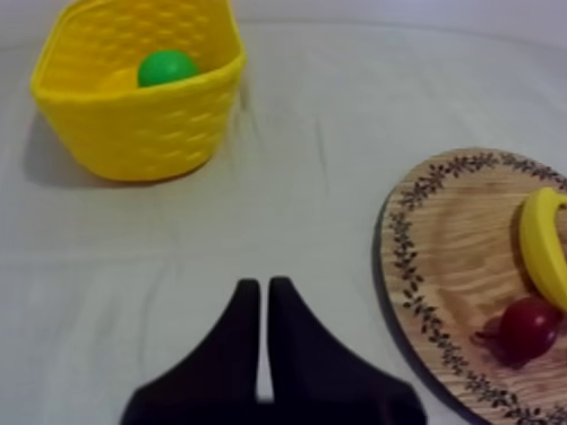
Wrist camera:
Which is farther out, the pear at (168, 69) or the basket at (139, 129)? The pear
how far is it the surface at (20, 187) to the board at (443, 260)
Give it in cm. Approx. 43.3 centimeters
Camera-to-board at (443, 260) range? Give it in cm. Approx. 37.6 centimeters
